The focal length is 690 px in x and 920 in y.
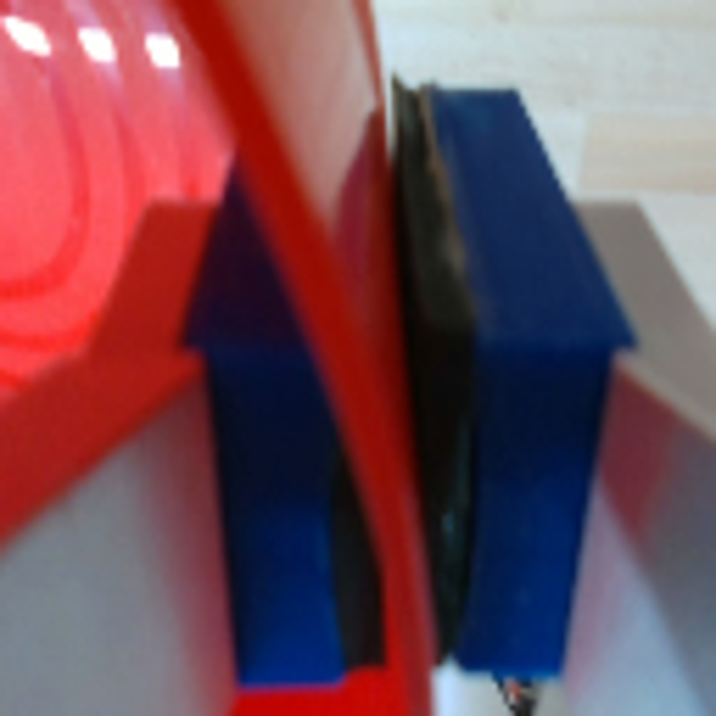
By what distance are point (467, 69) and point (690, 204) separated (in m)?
0.15

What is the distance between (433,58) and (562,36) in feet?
0.23

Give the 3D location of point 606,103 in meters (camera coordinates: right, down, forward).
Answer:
(0.139, -0.106, 0.390)

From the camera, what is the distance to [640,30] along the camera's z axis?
371 mm

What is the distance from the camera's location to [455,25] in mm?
374

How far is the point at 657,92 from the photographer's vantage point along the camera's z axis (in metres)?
0.39

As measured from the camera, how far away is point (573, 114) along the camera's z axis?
39.5 centimetres

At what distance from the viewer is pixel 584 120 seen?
396 millimetres

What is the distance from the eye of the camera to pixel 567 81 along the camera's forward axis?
38.6cm

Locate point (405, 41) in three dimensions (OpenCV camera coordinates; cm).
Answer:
(2.5, -12.9, 37.9)

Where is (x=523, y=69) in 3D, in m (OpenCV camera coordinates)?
(0.091, -0.118, 0.384)

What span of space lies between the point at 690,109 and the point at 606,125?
45mm

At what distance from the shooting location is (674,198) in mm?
416

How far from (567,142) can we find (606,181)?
0.03m

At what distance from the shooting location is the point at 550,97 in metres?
0.39

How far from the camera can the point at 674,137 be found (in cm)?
39.7
